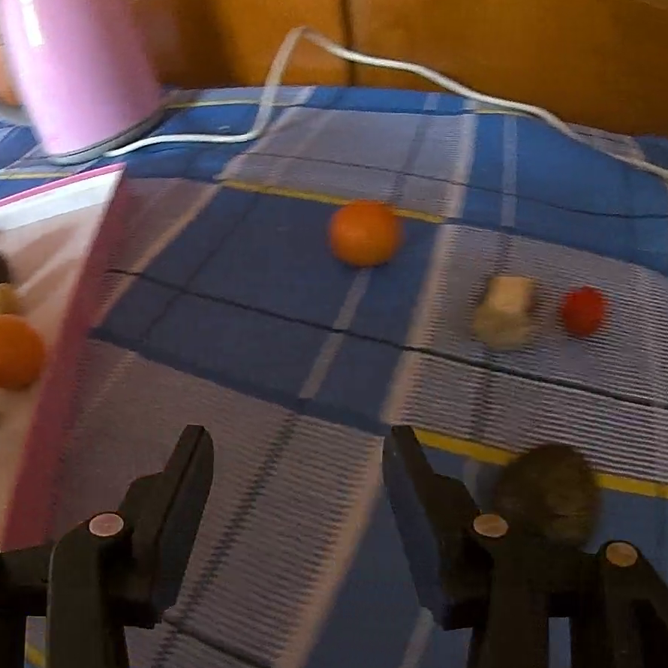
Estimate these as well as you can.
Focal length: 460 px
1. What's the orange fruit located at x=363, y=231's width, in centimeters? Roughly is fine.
~4 centimeters
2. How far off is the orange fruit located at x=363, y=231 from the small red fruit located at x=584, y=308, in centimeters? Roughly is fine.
~12 centimeters
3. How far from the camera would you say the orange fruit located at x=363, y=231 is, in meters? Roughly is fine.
~0.24 meters
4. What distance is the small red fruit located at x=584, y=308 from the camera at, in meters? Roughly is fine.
~0.19 meters
